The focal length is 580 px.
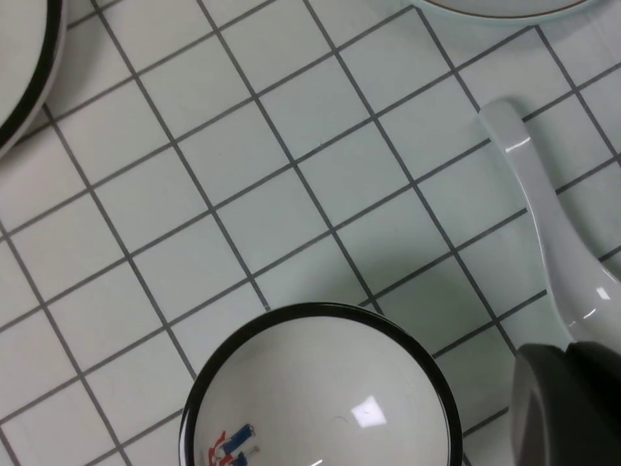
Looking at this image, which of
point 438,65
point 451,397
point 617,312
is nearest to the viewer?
point 451,397

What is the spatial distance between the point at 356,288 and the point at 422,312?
3.5cm

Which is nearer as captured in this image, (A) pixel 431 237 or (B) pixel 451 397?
(B) pixel 451 397

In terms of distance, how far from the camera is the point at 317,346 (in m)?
0.264

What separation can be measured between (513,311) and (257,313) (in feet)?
0.418

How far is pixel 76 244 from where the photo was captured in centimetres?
29.8

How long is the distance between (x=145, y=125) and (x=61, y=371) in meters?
0.129

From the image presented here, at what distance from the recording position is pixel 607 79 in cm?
29.6

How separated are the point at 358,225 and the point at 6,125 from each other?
17.3 cm

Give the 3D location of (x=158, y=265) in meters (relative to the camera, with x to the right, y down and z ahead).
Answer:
(-0.076, 0.016, 0.296)

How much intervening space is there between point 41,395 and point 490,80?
27.4cm

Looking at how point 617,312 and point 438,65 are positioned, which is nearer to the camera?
point 617,312

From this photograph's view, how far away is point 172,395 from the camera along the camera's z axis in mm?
289

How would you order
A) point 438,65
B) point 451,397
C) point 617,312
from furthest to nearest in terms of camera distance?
point 438,65
point 617,312
point 451,397

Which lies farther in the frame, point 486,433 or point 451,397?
point 486,433

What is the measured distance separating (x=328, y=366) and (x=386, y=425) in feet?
0.127

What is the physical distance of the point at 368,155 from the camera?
11.69 inches

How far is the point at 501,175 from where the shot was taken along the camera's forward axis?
0.293m

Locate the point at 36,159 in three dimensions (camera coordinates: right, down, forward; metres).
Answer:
(-0.138, -0.037, 0.303)

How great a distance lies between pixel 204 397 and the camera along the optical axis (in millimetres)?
237

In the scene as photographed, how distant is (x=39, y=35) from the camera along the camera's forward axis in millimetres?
294

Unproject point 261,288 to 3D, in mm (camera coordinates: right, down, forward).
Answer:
(-24, 28, 293)

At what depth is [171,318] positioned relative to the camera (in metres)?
0.293
